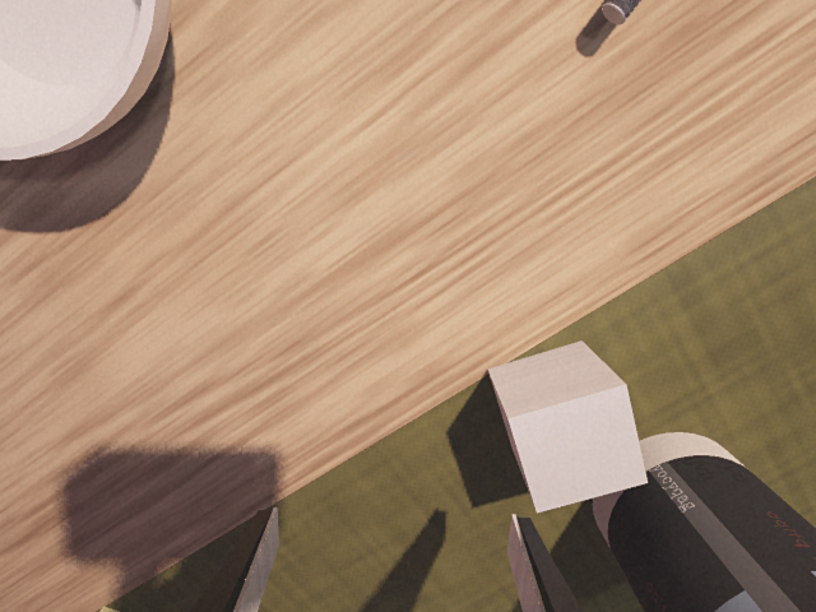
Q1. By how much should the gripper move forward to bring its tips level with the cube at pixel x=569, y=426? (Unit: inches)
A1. 0.4 inches

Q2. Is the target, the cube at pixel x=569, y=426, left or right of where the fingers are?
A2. right

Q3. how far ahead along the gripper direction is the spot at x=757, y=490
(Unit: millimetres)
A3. 12 millimetres

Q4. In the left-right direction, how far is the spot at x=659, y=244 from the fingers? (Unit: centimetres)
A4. right: 9.1 centimetres

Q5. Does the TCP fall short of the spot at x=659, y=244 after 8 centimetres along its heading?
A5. no

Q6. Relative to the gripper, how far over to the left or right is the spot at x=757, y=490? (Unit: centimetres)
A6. right: 11.6 centimetres

